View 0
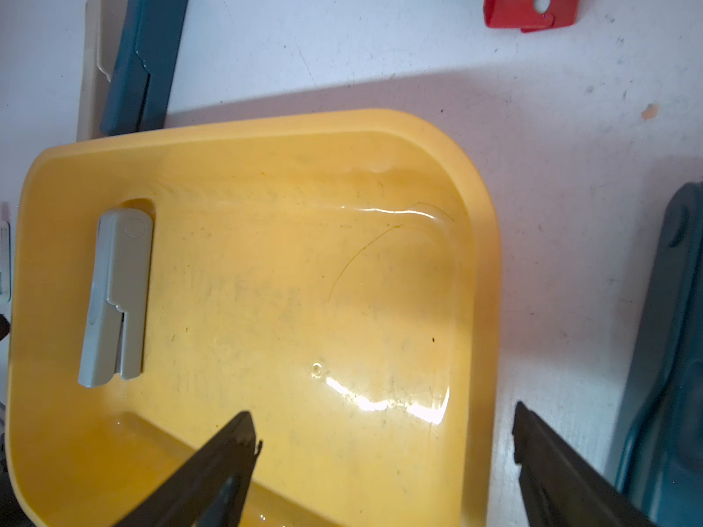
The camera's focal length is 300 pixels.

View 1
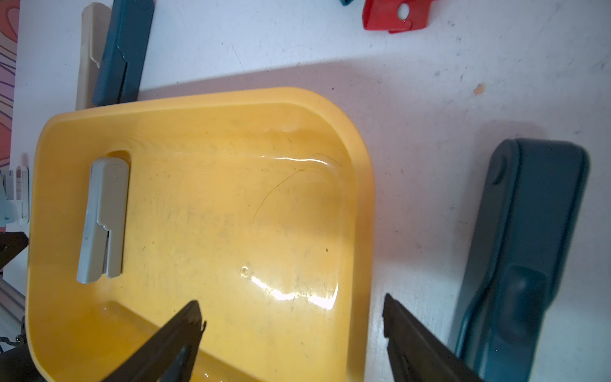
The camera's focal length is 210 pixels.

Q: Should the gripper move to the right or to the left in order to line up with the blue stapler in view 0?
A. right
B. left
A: B. left
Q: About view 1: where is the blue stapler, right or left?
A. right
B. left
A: B. left
